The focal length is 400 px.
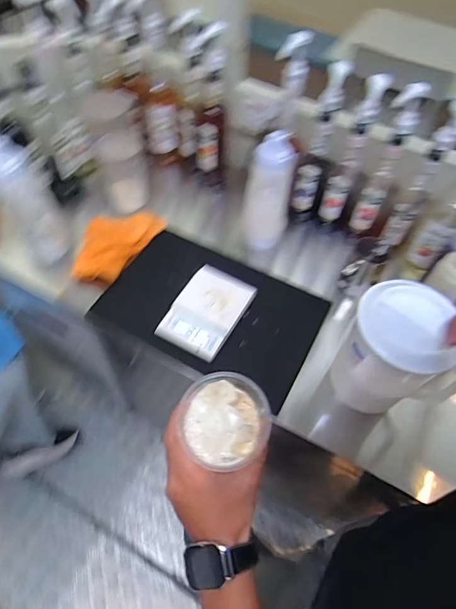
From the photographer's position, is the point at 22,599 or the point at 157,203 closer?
the point at 157,203

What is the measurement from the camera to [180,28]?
0.853 meters

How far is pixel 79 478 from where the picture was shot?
1.378 meters

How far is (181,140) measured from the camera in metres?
1.042

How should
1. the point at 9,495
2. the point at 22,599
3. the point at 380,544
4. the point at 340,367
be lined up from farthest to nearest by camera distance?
the point at 9,495 > the point at 22,599 > the point at 340,367 > the point at 380,544

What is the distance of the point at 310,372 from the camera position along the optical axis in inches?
33.38

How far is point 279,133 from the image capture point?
0.752 m

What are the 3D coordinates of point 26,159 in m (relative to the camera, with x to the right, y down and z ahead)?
(-0.399, -0.287, 0.786)

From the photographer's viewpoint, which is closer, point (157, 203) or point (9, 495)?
point (157, 203)

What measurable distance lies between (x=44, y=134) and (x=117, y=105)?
0.671ft

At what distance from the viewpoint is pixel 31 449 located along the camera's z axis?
4.411 feet

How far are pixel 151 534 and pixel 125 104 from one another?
131.0 centimetres

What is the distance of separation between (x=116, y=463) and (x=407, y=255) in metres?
1.172

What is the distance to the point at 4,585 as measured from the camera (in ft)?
3.910

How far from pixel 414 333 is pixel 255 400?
0.936 ft

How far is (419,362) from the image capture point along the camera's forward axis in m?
0.551

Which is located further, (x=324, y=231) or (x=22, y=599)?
(x=22, y=599)

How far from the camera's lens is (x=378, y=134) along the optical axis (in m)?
0.824

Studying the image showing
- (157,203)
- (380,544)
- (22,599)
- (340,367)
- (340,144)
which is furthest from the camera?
(22,599)

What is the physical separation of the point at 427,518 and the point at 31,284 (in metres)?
0.879

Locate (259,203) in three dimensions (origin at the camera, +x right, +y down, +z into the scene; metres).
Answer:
(0.068, -0.216, 0.846)

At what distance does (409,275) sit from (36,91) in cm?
93.0

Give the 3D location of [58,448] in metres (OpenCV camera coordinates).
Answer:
(-0.588, 0.499, 1.374)
